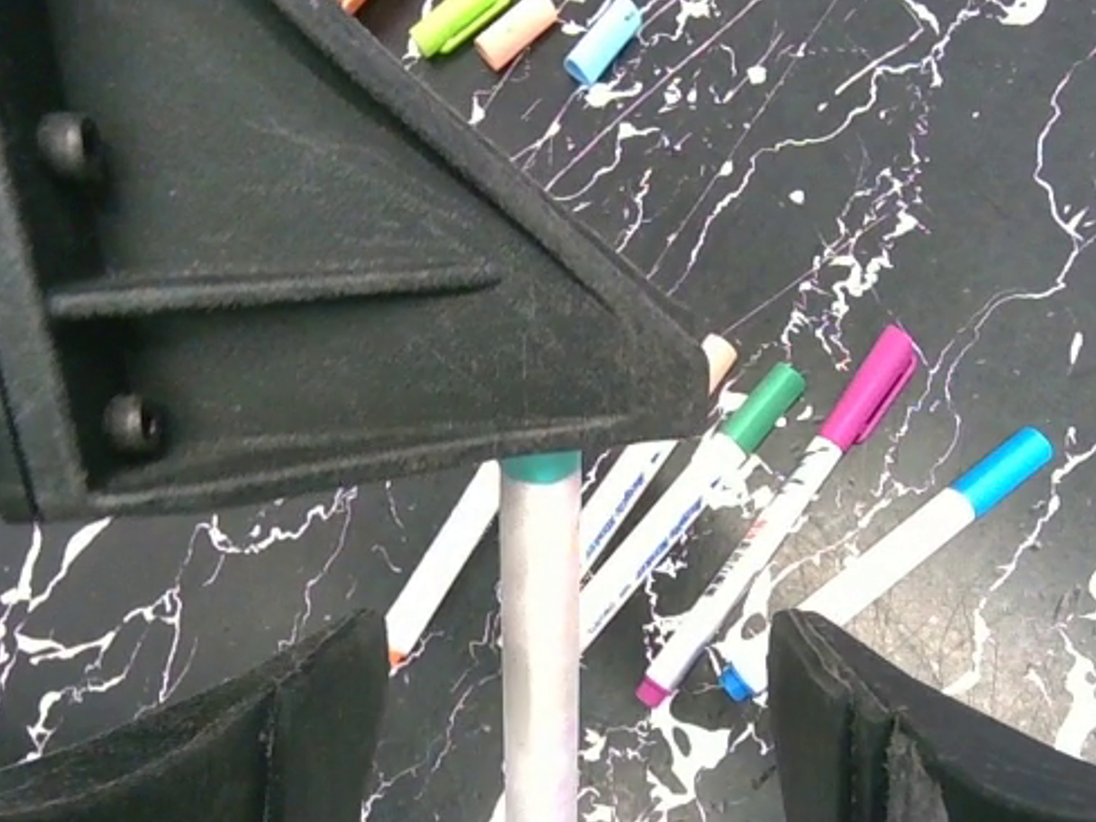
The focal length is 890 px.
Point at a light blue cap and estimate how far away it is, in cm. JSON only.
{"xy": [1025, 450], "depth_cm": 26.4}
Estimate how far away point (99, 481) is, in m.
0.10
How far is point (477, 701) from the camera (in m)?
0.29
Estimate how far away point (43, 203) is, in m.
0.09
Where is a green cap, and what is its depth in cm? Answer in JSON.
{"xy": [782, 387], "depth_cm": 28.0}
